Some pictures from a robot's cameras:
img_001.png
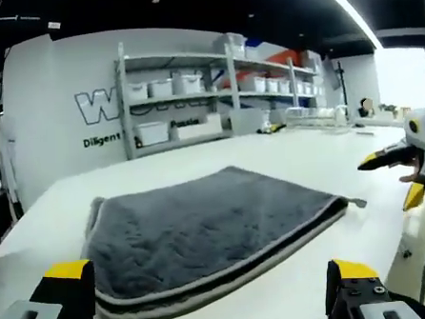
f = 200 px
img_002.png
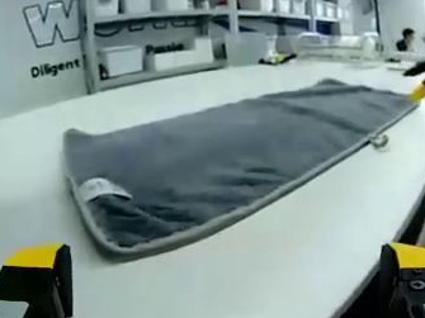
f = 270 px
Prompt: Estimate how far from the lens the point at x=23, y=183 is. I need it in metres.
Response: roughly 0.31 metres

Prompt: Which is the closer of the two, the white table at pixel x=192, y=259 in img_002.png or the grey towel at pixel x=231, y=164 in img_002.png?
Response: the white table

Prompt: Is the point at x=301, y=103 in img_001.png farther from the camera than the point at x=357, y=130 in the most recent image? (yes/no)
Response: yes

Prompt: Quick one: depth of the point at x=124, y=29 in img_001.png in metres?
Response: roughly 2.42 metres

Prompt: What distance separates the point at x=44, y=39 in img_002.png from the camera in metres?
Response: roughly 2.12 metres

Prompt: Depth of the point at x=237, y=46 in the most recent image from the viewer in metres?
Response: roughly 2.47 metres

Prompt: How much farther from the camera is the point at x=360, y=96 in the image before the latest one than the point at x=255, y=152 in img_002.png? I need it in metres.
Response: 4.18 metres

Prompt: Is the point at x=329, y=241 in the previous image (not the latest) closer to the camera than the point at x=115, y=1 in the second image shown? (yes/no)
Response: yes

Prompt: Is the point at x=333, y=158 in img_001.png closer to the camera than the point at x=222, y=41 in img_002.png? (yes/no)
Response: yes

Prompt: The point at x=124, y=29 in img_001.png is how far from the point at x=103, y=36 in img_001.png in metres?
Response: roughly 0.34 metres

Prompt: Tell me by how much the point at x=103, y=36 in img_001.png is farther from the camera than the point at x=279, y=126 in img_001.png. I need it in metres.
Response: roughly 0.78 metres

